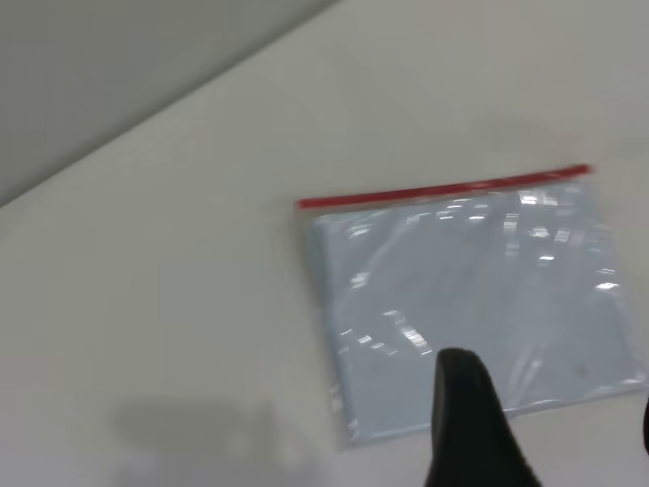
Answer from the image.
Question: Does the camera see the spot at pixel 624,111 from a shorter distance than the spot at pixel 500,300?
Answer: no

Question: How far do you reckon the spot at pixel 618,118 is from the spot at pixel 624,111? I need it in millimetres.
Answer: about 12 mm

Question: how much farther is the spot at pixel 424,74 compared to the spot at pixel 172,392
I need it in millimetres.
Answer: about 85 mm

